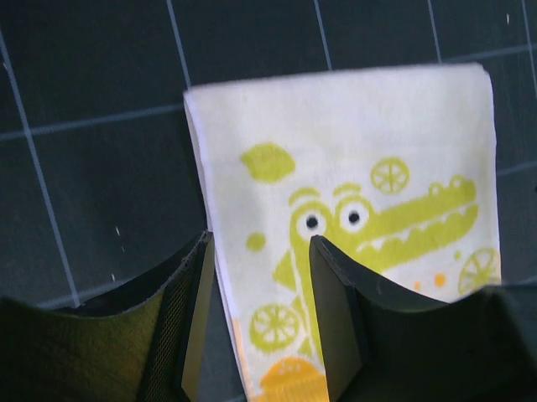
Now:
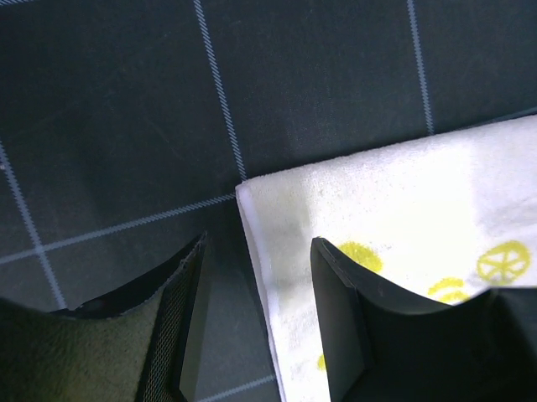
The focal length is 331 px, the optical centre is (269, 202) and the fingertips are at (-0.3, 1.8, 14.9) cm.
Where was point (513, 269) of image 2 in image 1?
[398, 181]
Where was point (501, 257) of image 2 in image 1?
[387, 170]
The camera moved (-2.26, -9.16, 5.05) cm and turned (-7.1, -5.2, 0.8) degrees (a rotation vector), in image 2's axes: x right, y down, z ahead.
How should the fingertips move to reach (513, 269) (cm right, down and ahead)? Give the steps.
Match in image 1: (398, 181)
Lens distortion: small
Corrected for the turn = (398, 181) rotated by (7.1, 5.2, -0.8) degrees = (436, 135)
Parallax in y = 135 − 269 = -134 px
Pixels from centre = 135 − 202 = -67 px
Depth = (focal length × move down − pixels from centre × move ahead) / parallax = (331 × (-9.16) − (-67) × 5.05) / (-134) = (-3031.96 − (-338.35)) / (-134) = -2693.61 / (-134) = 20.1 cm
Right of the camera ≈ 15.0 cm
Down from the camera ≈ 4.1 cm
From the fingertips = (right, down, depth) − fingertips = (15.0, 4.1, 20.1) − (-0.3, 1.8, 14.9) = (15.3, 2.3, 5.2) cm
If I closed now, would that point be between the fingertips? no
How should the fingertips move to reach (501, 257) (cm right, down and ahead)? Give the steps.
Match in image 1: (387, 170)
Lens distortion: small
Corrected for the turn = (387, 170) rotated by (7.1, 5.2, -0.8) degrees = (424, 124)
Parallax in y = 124 − 257 = -133 px
Pixels from centre = 124 − 202 = -78 px
Depth = (focal length × move down − pixels from centre × move ahead) / parallax = (331 × (-9.16) − (-78) × 5.05) / (-133) = (-3031.96 − (-393.9)) / (-133) = -2638.06 / (-133) = 19.8 cm
Right of the camera ≈ 14.1 cm
Down from the camera ≈ 3.3 cm
From the fingertips = (right, down, depth) − fingertips = (14.1, 3.3, 19.8) − (-0.3, 1.8, 14.9) = (14.4, 1.5, 4.9) cm
If I closed now, would that point be between the fingertips? no
